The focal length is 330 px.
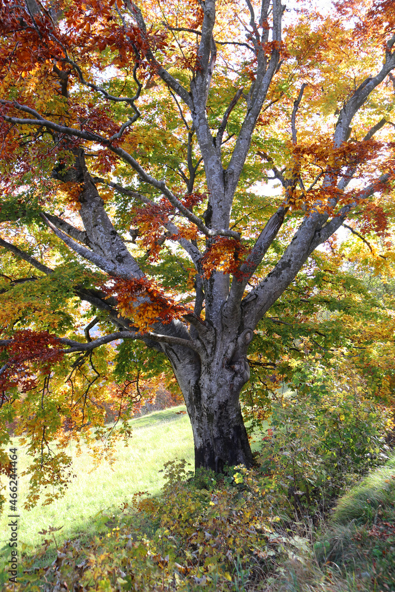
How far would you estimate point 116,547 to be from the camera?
3.01m

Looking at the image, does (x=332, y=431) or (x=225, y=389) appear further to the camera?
(x=225, y=389)

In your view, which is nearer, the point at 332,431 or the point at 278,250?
the point at 332,431

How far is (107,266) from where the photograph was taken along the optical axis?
5387 mm

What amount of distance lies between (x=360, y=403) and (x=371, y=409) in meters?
0.18

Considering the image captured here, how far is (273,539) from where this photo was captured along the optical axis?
3.09 m

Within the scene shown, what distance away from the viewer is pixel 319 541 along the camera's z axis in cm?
307

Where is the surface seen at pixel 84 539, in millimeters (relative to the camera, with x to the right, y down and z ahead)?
(-2408, 5175, 6969)

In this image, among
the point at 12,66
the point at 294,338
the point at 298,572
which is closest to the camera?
the point at 298,572

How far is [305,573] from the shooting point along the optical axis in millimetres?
2664

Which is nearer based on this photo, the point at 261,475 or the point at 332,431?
the point at 332,431

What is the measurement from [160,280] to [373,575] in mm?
6798

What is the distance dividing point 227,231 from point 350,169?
129 inches

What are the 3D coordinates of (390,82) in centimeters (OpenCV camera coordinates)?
(595, -658, 1009)

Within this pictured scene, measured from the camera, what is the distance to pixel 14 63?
4121mm

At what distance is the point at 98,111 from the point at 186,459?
11.0m

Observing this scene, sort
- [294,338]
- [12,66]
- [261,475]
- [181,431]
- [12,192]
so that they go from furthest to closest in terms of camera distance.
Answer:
[181,431]
[294,338]
[12,192]
[261,475]
[12,66]

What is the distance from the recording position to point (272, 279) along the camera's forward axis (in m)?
6.06

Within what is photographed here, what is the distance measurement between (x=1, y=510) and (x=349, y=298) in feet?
28.1

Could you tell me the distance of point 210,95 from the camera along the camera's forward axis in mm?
8133

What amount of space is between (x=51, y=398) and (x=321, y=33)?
36.1ft

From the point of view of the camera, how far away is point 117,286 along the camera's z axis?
4.72 metres

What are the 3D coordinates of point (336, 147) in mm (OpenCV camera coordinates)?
(2641, -2827, 6238)
